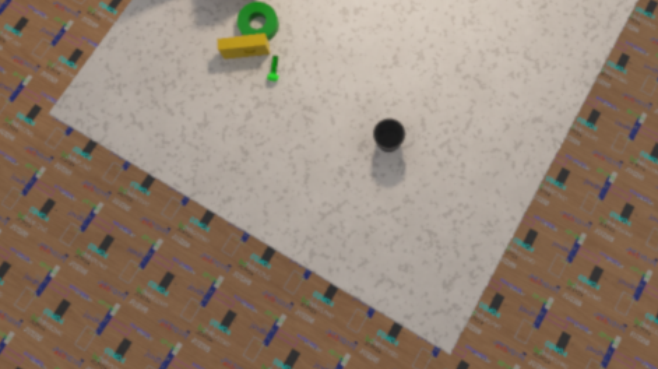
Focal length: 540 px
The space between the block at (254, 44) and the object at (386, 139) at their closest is 0.238 meters.
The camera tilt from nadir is 11°.
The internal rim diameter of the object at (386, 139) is 0.048 meters.
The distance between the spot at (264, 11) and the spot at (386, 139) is 0.315 meters.
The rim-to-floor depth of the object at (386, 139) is 0.046 meters.
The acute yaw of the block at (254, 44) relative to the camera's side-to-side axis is 5°.
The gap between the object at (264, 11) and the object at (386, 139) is 0.257 meters.
